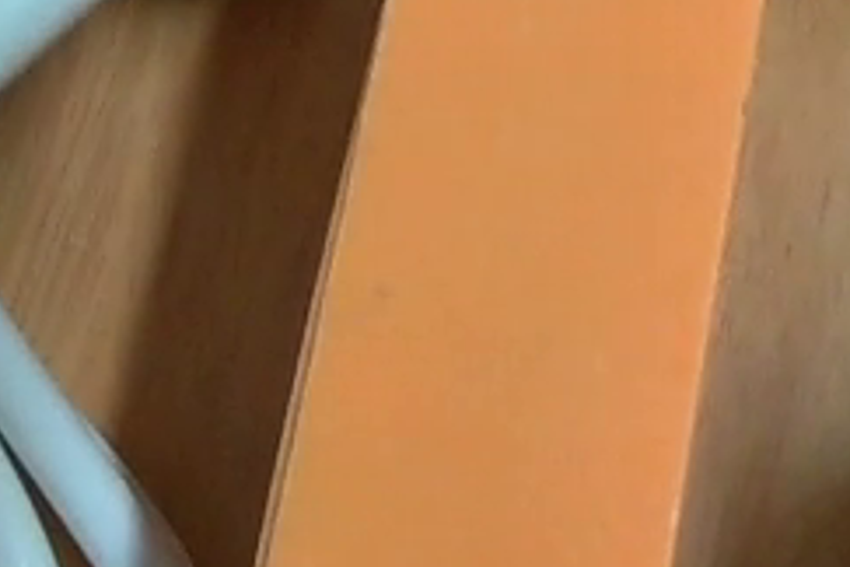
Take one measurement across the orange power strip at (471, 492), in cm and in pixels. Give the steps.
Physical span: about 3.0 cm
Edges: (281, 462), (675, 525)
Span in the image = sqrt((675 - 281)^2 + (525 - 462)^2) = 399 px
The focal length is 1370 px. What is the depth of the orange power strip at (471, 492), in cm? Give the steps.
Distance = focal length * physical span / span in the image = 1370 * 3.0 / 399 = 10.3 cm
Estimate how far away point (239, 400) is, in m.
0.158
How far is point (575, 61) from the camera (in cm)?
11.1
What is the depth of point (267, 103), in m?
0.165
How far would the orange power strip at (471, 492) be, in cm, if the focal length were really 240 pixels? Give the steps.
Distance = focal length * physical span / span in the image = 240 * 3.0 / 399 = 1.8 cm
